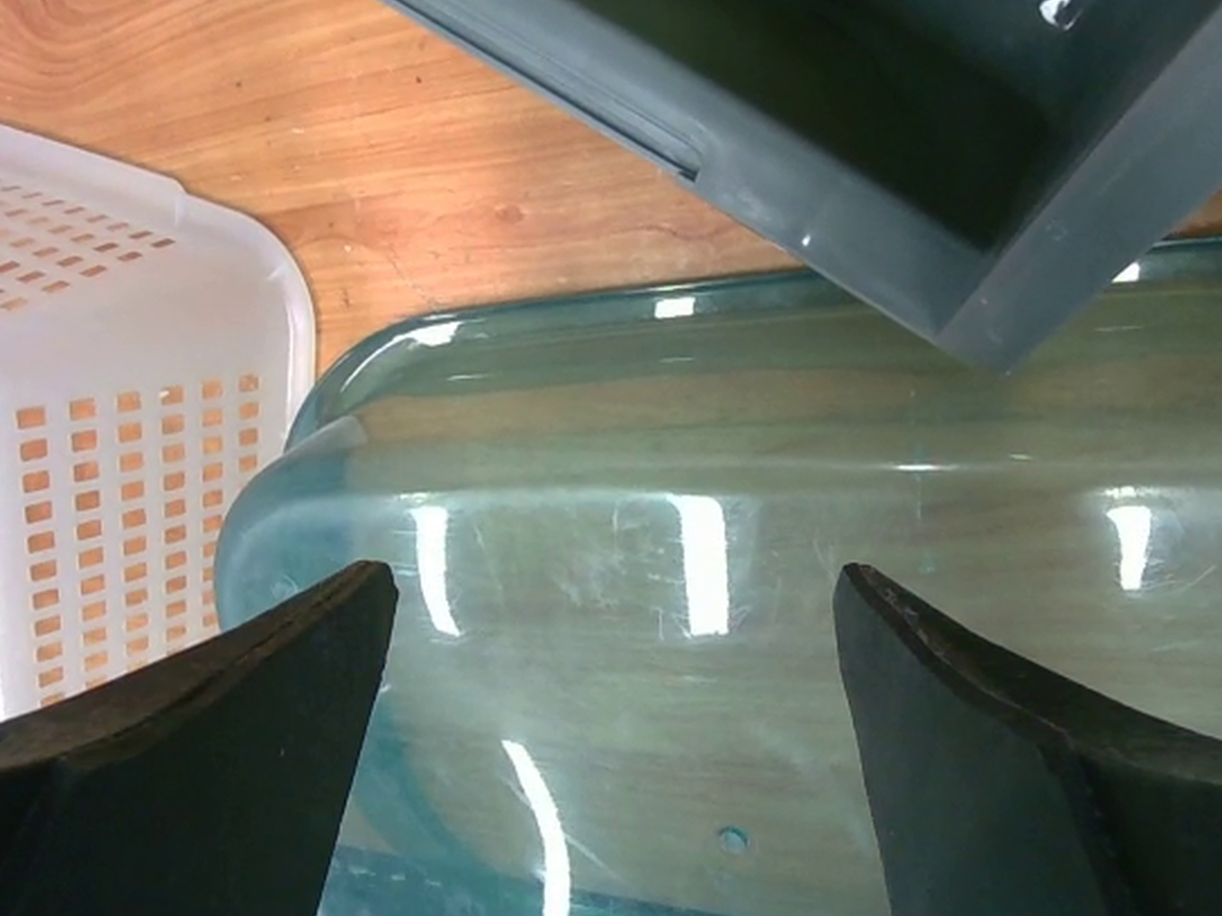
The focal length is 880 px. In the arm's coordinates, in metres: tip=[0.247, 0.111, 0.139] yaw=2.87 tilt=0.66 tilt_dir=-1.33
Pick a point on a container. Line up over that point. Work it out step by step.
Container: at (617, 496)
Spot straight below the gripper: (691, 502)
Error right in the picture ≈ -0.016 m
Error up in the picture ≈ 0.000 m
Picture right, in the arm's axes = (cos(yaw), sin(yaw)) = (cos(2.87), sin(2.87)) = (-0.963, 0.268)
Picture up, in the arm's axes = (-sin(yaw), cos(yaw)) = (-0.268, -0.963)
Move = error right · picture right + error up · picture up = -0.016 · (-0.963, 0.268) + 0.000 · (-0.268, -0.963) = (0.015, -0.004) m
Target = tip + move = (0.247, 0.111) + (0.015, -0.004) = (0.262, 0.107) m
Distance to move = √(0.015² + (-0.004)²) = 0.016 m
Lined up before the move (within 0.02 m)? 0.016 < 0.02, so yes
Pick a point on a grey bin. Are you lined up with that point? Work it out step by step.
Grey bin: at (973, 138)
Spot straight below the gripper: (691, 502)
Error right in the picture ≈ 0.049 m
Error up in the picture ≈ 0.076 m
Picture right, in the arm's axes = (cos(yaw), sin(yaw)) = (cos(2.87), sin(2.87)) = (-0.963, 0.268)
Picture up, in the arm's axes = (-sin(yaw), cos(yaw)) = (-0.268, -0.963)
Move = error right · picture right + error up · picture up = 0.049 · (-0.963, 0.268) + 0.076 · (-0.268, -0.963) = (-0.068, -0.060) m
Target = tip + move = (0.247, 0.111) + (-0.068, -0.060) = (0.179, 0.051) m
Distance to move = √((-0.068)² + (-0.060)²) = 0.091 m
Lined up (within 0.02 m)? 0.091 ≥ 0.02, so no
